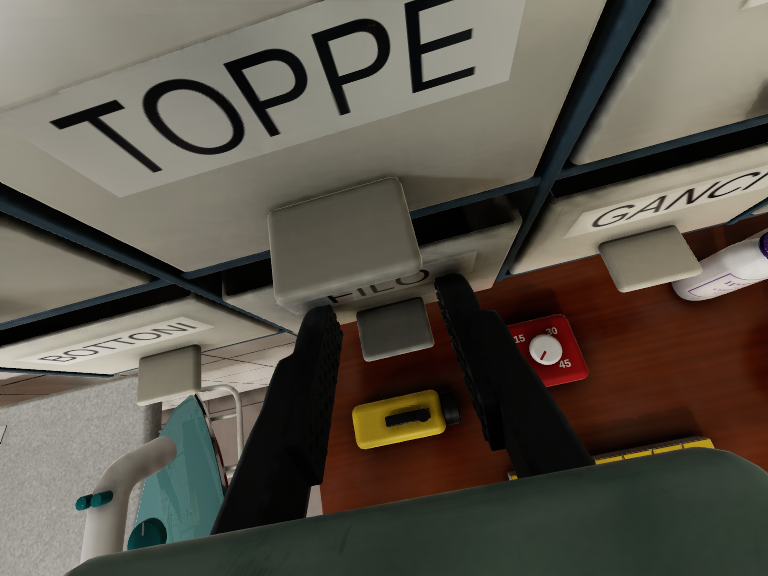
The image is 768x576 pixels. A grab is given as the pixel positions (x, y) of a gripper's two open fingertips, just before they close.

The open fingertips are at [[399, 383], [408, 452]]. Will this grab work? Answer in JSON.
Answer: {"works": true}

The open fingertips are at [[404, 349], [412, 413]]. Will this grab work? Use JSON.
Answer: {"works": false, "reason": "finger_hits_object"}

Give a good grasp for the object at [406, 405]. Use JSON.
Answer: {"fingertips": [[401, 387], [414, 447]]}

